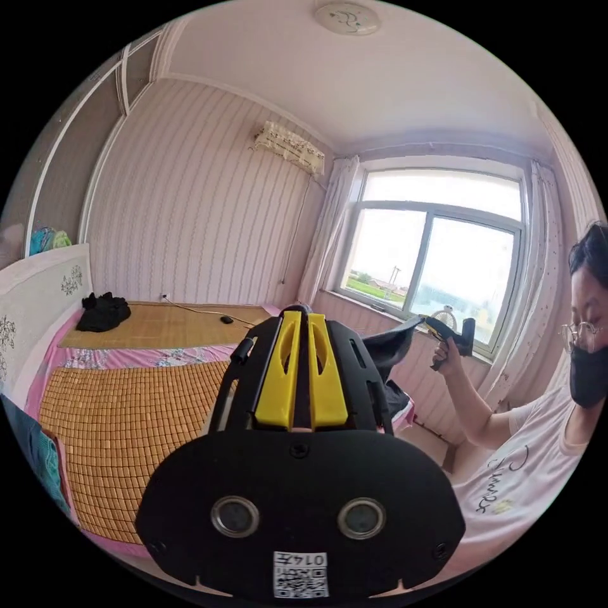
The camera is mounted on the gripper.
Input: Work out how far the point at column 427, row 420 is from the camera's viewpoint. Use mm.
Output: Roughly 1447 millimeters
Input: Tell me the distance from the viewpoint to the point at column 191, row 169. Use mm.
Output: Roughly 1317 millimeters
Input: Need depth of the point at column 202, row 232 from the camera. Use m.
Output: Roughly 1.707 meters
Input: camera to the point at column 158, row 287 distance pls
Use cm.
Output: Roughly 157.4 centimeters
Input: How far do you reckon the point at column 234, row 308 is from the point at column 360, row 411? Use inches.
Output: Roughly 88.2 inches
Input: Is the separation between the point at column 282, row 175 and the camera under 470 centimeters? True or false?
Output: True
